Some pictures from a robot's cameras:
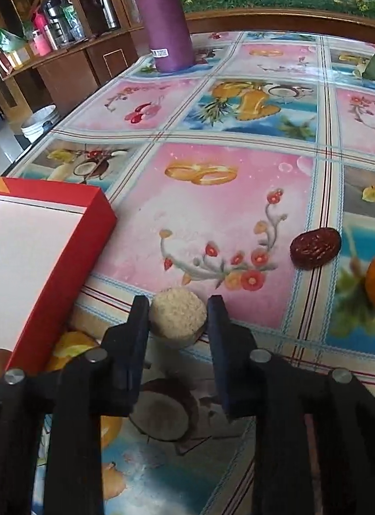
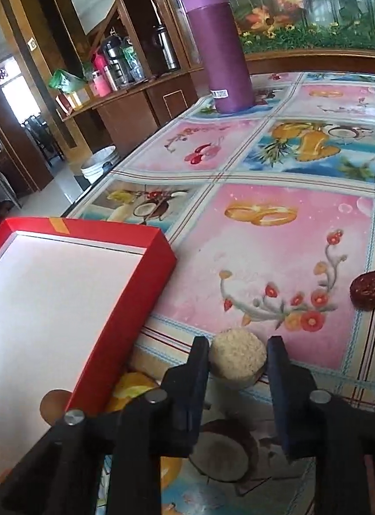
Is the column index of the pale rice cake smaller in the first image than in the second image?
Yes
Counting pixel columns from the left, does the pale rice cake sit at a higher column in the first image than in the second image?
No
